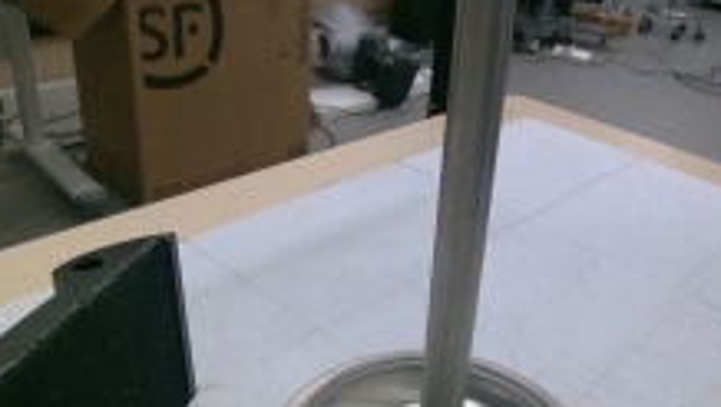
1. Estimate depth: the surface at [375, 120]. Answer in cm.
254.2 centimetres.
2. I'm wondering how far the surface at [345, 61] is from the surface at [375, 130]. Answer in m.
0.409 metres.
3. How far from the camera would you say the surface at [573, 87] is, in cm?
319.7 centimetres.
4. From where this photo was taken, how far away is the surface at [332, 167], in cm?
61.5 centimetres.
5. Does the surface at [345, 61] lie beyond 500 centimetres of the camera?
No.
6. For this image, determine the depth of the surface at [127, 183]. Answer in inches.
72.5 inches.
